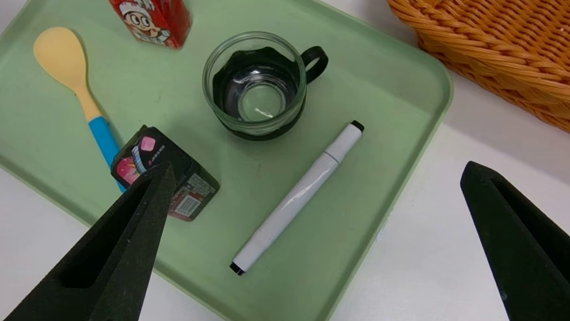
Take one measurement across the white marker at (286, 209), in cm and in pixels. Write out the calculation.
Real span: about 15.3 cm
Edges: (234, 271), (360, 124)
Span in pixels = sqrt((360 - 234)^2 + (271 - 124)^2) = 194 px
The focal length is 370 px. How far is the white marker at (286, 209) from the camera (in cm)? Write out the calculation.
Depth = focal length * real span / span in pixels = 370 * 15.3 / 194 = 29.2 cm
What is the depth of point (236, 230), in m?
0.303
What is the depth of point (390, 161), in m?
0.308
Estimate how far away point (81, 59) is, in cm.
33.7
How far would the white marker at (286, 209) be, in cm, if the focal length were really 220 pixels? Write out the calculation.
Depth = focal length * real span / span in pixels = 220 * 15.3 / 194 = 17.4 cm
